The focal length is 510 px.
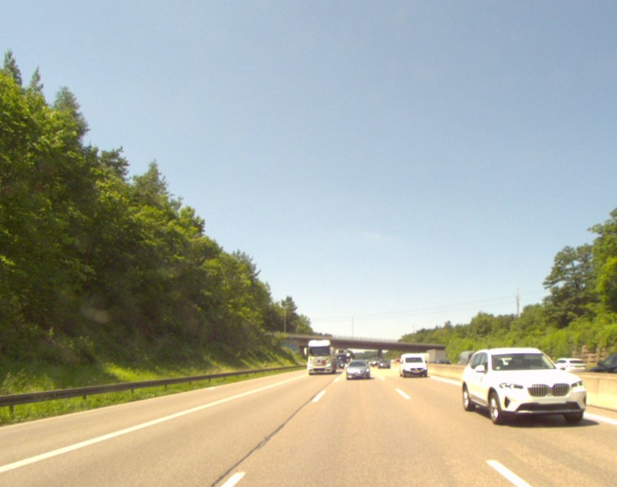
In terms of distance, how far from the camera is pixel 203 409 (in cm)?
1720

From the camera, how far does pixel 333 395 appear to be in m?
21.6

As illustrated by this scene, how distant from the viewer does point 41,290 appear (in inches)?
1301

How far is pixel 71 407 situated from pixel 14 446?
23.1 feet

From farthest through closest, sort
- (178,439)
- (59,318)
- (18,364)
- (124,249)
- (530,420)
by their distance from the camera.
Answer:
1. (124,249)
2. (59,318)
3. (18,364)
4. (530,420)
5. (178,439)

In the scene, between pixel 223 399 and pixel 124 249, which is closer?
pixel 223 399

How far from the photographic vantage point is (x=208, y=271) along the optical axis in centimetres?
6509

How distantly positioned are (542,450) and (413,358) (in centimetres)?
3271

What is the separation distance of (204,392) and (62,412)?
10.6m

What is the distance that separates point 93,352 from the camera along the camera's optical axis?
2849cm

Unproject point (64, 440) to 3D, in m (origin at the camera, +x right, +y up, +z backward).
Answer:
(-5.45, -4.43, -11.35)

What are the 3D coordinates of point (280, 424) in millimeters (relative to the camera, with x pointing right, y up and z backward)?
(-706, -4645, -12648)

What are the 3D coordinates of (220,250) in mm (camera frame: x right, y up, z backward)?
(-12396, -1714, -78098)

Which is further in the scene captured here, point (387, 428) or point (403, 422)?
point (403, 422)

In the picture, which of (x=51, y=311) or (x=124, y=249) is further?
(x=124, y=249)

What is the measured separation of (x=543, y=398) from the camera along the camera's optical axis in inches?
434

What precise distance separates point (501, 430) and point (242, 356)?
184 feet

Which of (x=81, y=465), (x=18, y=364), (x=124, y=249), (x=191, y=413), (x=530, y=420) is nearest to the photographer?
(x=81, y=465)

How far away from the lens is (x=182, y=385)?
28.6m

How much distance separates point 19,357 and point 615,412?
75.2 feet

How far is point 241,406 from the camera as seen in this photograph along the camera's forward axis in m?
18.0

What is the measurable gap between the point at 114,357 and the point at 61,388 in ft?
43.4

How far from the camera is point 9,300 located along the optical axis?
30.7 m
